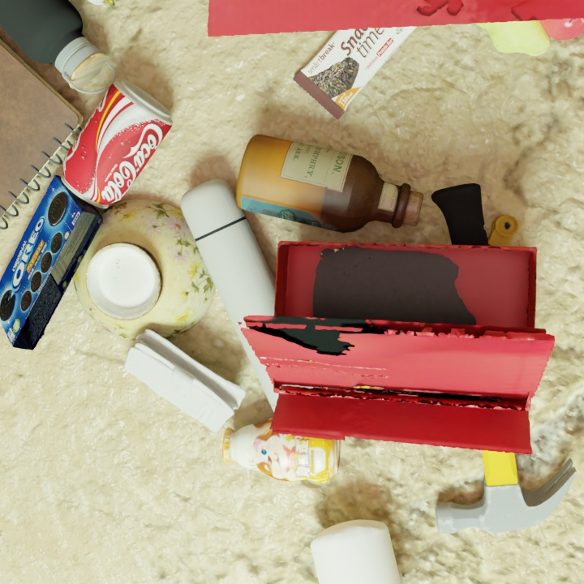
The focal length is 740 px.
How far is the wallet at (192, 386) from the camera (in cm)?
70.8
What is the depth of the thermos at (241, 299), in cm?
68.6
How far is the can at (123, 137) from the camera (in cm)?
67.7
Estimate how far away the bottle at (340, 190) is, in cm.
64.7
